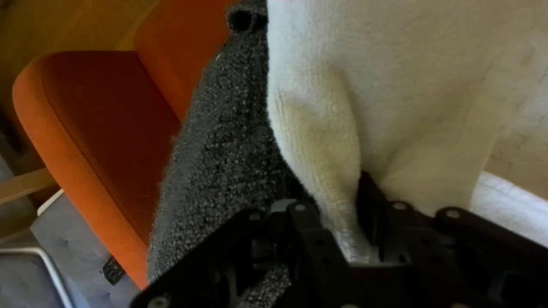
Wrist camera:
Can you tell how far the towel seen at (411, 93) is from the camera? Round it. 0.15 m
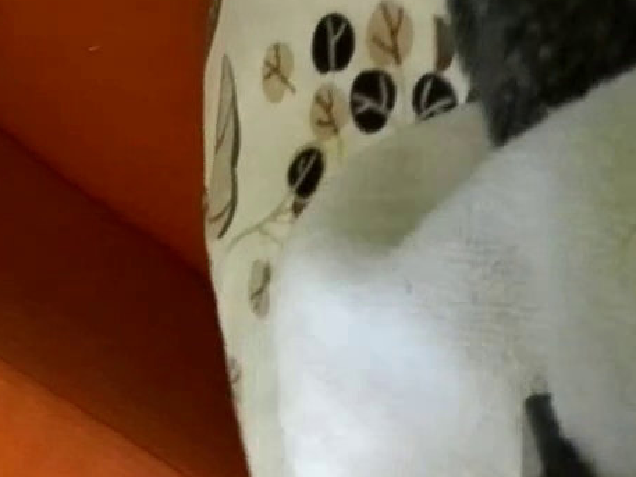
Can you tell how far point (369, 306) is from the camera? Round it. 0.20 m
